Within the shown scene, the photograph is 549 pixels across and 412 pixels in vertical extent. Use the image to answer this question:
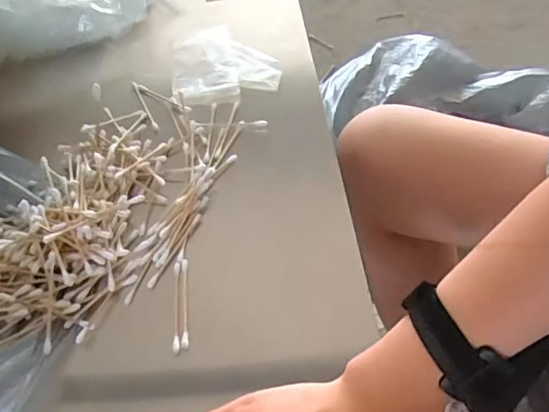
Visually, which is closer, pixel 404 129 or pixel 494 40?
pixel 404 129

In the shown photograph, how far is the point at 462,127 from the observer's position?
1.589 ft

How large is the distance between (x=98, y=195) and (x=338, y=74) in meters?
0.816

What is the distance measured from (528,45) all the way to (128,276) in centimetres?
148.0

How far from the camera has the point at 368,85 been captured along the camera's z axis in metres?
1.121

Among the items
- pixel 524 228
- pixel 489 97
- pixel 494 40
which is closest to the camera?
pixel 524 228

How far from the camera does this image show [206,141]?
481 millimetres

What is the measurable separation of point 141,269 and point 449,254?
0.306 meters

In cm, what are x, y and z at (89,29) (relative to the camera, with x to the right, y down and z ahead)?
(-19.1, -18.1, 53.6)

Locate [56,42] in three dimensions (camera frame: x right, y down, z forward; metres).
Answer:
(-0.226, -0.169, 0.539)

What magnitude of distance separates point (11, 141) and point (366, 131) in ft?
1.402

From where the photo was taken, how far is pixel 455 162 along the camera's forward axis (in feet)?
1.571

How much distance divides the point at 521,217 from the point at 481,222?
196 mm

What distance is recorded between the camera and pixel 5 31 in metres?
0.514

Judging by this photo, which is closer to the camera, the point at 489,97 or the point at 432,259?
the point at 432,259

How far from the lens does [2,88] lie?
1.893ft

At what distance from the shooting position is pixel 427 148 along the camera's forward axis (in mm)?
488

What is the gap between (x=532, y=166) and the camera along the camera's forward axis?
0.456 metres

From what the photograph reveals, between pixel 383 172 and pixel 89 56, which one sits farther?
pixel 89 56

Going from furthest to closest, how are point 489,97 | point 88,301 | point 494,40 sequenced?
point 494,40 → point 489,97 → point 88,301

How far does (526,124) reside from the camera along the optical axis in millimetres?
988

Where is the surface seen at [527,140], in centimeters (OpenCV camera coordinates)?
(22.4, -5.8, 46.4)

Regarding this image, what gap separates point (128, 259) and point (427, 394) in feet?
0.787
